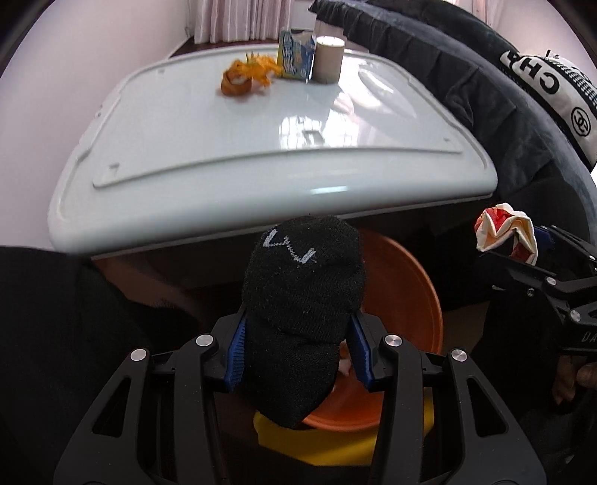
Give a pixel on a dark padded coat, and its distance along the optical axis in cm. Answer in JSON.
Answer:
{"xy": [466, 86], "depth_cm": 27.1}

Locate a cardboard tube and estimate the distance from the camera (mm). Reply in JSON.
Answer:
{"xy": [328, 60], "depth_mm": 266}

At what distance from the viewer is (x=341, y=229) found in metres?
0.096

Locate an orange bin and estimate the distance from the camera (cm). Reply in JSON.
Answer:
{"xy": [407, 284], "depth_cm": 28.9}

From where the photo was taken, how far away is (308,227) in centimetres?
9.3

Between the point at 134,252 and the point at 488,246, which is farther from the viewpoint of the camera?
the point at 134,252

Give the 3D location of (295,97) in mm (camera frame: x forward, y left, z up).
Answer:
(266, 7, 197)

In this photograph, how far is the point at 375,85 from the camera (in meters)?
0.326

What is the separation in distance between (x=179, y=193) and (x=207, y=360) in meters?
0.152

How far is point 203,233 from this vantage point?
172mm

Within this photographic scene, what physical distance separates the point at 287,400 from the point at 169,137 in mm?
262

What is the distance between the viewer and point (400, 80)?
0.372 meters

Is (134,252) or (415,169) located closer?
(134,252)

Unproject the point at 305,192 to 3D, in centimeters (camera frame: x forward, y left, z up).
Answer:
(18.6, -0.4, 4.2)

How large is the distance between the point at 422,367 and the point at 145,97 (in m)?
0.442

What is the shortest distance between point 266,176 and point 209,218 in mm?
62

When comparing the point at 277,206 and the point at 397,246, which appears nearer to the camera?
the point at 277,206

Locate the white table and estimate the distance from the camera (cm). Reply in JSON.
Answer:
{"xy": [224, 149], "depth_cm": 20.3}

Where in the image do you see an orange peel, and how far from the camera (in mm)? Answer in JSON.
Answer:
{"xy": [248, 75], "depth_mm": 234}

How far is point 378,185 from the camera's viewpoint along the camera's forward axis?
0.202 metres

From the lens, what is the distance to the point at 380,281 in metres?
0.335

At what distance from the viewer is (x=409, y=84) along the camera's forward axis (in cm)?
36.7

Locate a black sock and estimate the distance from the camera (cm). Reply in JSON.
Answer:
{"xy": [302, 299], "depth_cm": 7.9}
